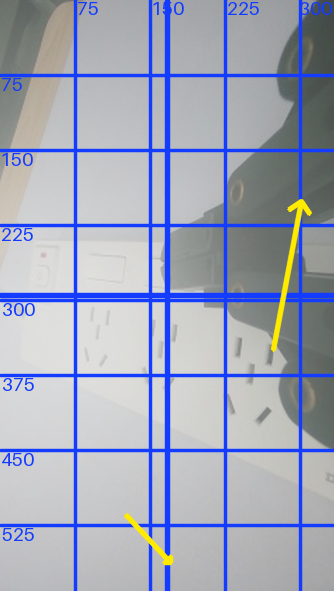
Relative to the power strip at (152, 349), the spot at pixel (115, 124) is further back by 6.5 cm.
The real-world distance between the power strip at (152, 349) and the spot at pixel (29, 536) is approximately 20.8 cm.
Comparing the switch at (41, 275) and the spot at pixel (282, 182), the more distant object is the switch at (41, 275).
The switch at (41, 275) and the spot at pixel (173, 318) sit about 10.4 cm from each other.
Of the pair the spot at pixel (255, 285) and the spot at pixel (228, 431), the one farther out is the spot at pixel (228, 431).
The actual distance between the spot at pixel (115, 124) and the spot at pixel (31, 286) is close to 12.6 cm.
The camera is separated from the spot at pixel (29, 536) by 23.5 cm.
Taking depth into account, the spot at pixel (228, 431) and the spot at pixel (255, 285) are 8.2 cm apart.
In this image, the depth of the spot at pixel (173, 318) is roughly 14.2 cm.
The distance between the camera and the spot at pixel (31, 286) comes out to 20.6 cm.
